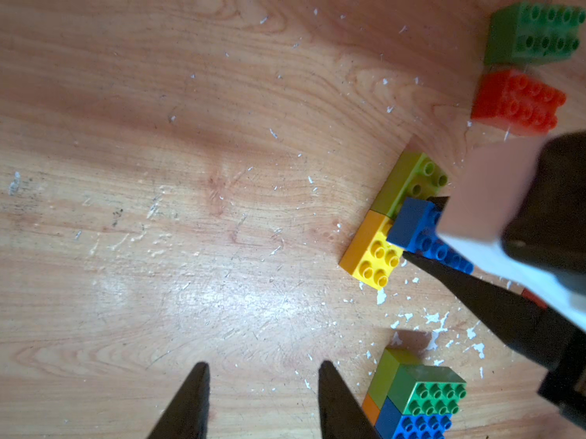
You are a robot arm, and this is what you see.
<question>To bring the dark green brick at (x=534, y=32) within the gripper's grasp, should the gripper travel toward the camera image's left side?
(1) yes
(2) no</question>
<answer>2</answer>
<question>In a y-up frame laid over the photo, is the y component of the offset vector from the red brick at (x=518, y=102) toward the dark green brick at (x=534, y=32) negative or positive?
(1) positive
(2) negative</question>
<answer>1</answer>
